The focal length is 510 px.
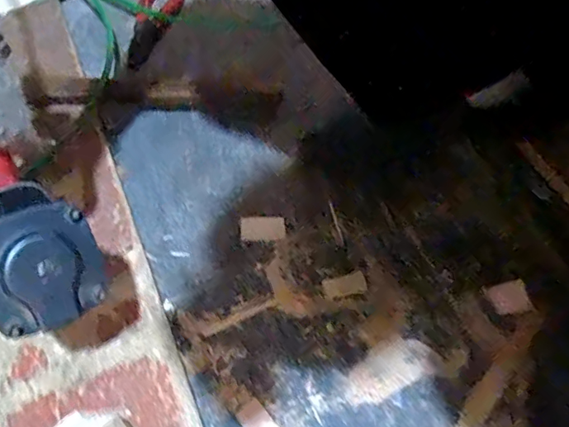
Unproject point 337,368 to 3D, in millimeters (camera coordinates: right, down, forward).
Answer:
(47, 141, 459)

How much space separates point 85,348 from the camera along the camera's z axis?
44.6 cm

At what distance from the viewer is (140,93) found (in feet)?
2.078

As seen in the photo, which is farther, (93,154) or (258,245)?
(93,154)

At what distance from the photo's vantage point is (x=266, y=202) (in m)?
0.548

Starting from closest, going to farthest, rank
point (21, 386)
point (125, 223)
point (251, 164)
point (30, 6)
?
point (21, 386) < point (125, 223) < point (251, 164) < point (30, 6)

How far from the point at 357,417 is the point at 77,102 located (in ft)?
1.539

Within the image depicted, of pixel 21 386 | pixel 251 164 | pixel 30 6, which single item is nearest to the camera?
pixel 21 386

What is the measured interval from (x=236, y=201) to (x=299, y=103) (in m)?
0.146

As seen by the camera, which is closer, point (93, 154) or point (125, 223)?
point (125, 223)

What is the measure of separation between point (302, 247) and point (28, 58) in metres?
0.425

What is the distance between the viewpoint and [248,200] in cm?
55.2

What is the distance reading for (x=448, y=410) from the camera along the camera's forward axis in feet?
1.434

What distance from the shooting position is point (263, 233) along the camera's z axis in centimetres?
52.9

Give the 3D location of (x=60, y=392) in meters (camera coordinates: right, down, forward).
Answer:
(-0.196, 0.157, 0.424)

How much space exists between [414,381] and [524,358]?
0.096m

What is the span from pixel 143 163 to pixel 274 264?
0.656 ft

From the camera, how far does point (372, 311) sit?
488 mm

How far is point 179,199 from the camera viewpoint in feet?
1.815

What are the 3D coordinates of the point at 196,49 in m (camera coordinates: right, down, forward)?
(-0.117, -0.215, 0.677)

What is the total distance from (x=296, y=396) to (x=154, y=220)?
0.236 m

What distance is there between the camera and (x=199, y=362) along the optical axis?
456 mm

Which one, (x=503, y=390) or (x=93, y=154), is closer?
(x=503, y=390)
